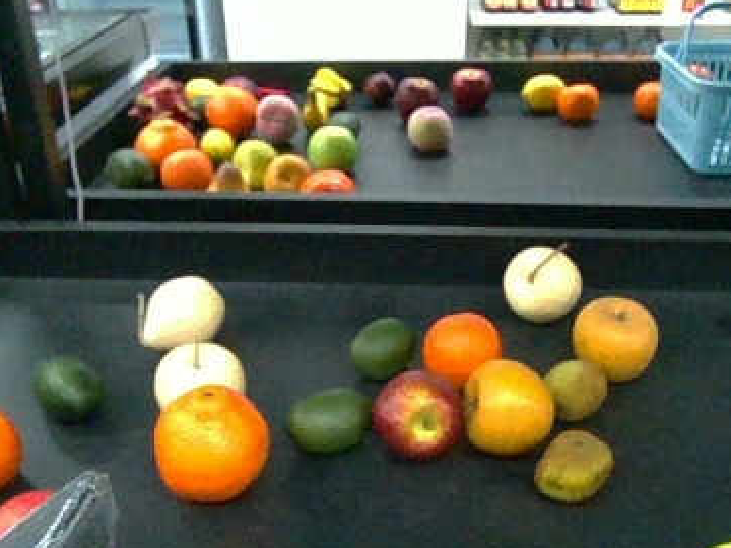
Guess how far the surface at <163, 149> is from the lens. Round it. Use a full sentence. The distance from the camera to the surface at <163, 149> comes out to 138 cm.
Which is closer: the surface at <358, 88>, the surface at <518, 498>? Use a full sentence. From the camera's viewpoint, the closer of the surface at <358, 88> and the surface at <518, 498> is the surface at <518, 498>.
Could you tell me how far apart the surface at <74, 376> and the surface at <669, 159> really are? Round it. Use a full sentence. The distance separating the surface at <74, 376> and the surface at <669, 159> is roughly 112 cm.
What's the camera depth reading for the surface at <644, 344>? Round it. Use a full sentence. Looking through the camera, the surface at <644, 344> is about 82 cm away.
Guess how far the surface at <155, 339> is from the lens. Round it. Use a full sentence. From the lens, the surface at <155, 339> is about 89 cm away.
